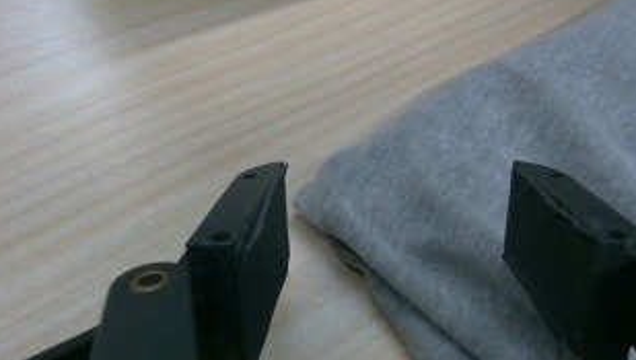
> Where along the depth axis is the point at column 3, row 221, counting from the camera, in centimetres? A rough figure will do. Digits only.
14
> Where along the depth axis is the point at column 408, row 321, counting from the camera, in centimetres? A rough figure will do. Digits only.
12
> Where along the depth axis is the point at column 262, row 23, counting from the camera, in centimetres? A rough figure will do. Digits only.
19
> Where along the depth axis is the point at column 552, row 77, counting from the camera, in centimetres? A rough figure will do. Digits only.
15
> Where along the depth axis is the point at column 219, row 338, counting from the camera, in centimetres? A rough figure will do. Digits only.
7
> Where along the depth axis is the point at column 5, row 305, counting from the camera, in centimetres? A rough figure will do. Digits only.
13
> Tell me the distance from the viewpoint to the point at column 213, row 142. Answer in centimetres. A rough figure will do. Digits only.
16
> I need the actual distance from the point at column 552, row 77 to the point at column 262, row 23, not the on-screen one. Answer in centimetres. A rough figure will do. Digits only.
12
